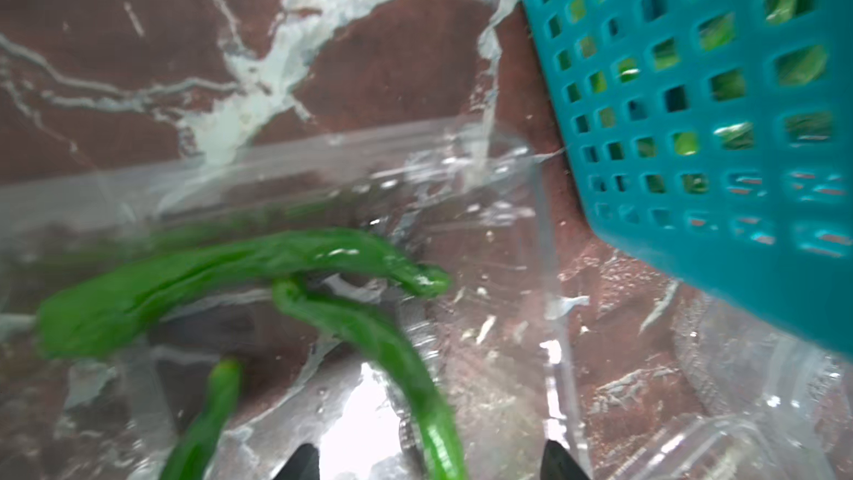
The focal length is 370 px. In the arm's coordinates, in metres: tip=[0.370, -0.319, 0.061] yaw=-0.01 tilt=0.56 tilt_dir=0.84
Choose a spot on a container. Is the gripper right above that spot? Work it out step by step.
Container: pixel (37, 443)
Going straight down, the gripper lands at: (384, 391)
Offset right in the picture: about -0.096 m
Offset up in the picture: about 0.001 m
Picture right, in the arm's axes = (cos(yaw), sin(yaw)) = (cos(-0.01), sin(-0.01)) = (1.000, -0.010)
Picture up, in the arm's axes = (-sin(yaw), cos(yaw)) = (0.010, 1.000)
Move = offset right * picture right + offset up * picture up = -0.096 * (1.000, -0.010) + 0.001 * (0.010, 1.000) = (-0.096, 0.002) m
New position = tip + move = (0.370, -0.319) + (-0.096, 0.002) = (0.274, -0.317) m
Distance to move = sqrt((-0.096)^2 + 0.002^2) = 0.096 m
Lined up (within 0.02 m)? 0.096 >= 0.02, so no
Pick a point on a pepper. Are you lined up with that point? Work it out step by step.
Pepper: pixel (354, 322)
Going straight down, the gripper lands at: (384, 391)
Offset right in the picture: about -0.012 m
Offset up in the picture: about 0.027 m
Picture right, in the arm's axes = (cos(yaw), sin(yaw)) = (cos(-0.01), sin(-0.01)) = (1.000, -0.010)
Picture up, in the arm's axes = (-sin(yaw), cos(yaw)) = (0.010, 1.000)
Move = offset right * picture right + offset up * picture up = -0.012 * (1.000, -0.010) + 0.027 * (0.010, 1.000) = (-0.012, 0.027) m
New position = tip + move = (0.370, -0.319) + (-0.012, 0.027) = (0.358, -0.292) m
Distance to move = sqrt((-0.012)^2 + 0.027^2) = 0.030 m
Lined up (within 0.02 m)? 0.030 >= 0.02, so no
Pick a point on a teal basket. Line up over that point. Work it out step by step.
Teal basket: pixel (748, 62)
Going straight down, the gripper lands at: (384, 391)
Offset right in the picture: about 0.054 m
Offset up in the picture: about 0.087 m
Picture right, in the arm's axes = (cos(yaw), sin(yaw)) = (cos(-0.01), sin(-0.01)) = (1.000, -0.010)
Picture up, in the arm's axes = (-sin(yaw), cos(yaw)) = (0.010, 1.000)
Move = offset right * picture right + offset up * picture up = 0.054 * (1.000, -0.010) + 0.087 * (0.010, 1.000) = (0.055, 0.086) m
New position = tip + move = (0.370, -0.319) + (0.055, 0.086) = (0.425, -0.233) m
Distance to move = sqrt(0.055^2 + 0.086^2) = 0.102 m
Lined up before the move (within 0.02 m)? 0.102 >= 0.02, so no
